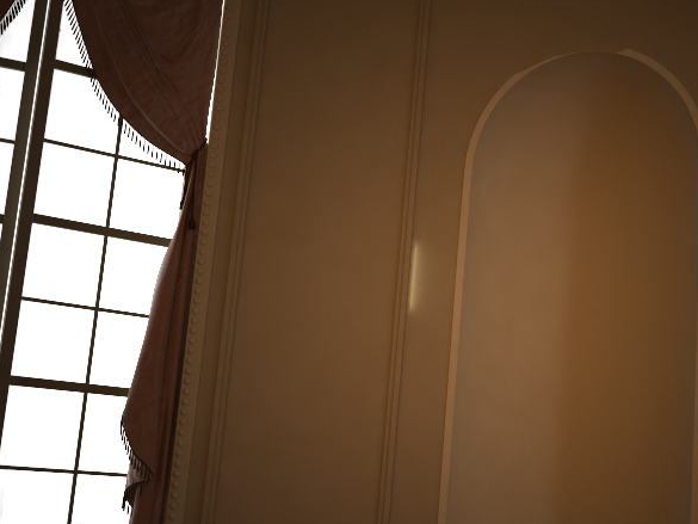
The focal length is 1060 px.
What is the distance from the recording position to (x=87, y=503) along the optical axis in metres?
4.14

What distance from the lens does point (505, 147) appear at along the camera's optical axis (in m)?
4.41

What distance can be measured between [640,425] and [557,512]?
0.50 meters

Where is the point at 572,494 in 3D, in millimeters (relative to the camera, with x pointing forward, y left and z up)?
(4248, -915, -957)

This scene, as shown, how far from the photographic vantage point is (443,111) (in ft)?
14.0

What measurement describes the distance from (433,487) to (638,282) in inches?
48.2

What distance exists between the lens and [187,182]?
168 inches

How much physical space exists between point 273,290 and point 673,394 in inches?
63.8

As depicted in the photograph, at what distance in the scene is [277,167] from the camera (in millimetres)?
4284

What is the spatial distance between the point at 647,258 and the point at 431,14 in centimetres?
134

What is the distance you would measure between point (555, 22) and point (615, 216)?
0.85 m

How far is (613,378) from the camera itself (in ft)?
14.1

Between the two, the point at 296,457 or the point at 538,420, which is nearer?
the point at 296,457

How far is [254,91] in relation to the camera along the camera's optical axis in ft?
14.2

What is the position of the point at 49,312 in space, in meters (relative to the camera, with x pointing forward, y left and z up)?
(4.18, 1.13, -0.19)

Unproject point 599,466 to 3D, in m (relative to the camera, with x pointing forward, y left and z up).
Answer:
(4.24, -1.03, -0.84)

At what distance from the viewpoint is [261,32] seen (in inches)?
172

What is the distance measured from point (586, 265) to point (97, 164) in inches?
80.2

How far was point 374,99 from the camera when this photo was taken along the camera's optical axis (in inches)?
170
